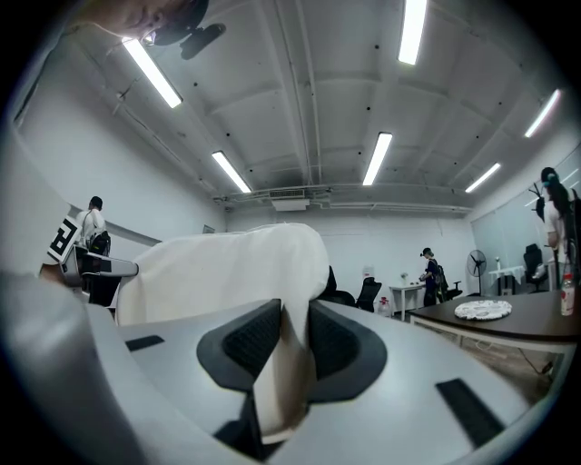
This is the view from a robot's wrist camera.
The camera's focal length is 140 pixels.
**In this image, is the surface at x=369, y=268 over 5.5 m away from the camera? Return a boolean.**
false

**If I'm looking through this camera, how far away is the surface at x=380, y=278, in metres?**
approximately 2.88 m

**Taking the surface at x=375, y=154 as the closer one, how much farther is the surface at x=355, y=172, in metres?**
approximately 1.43 m

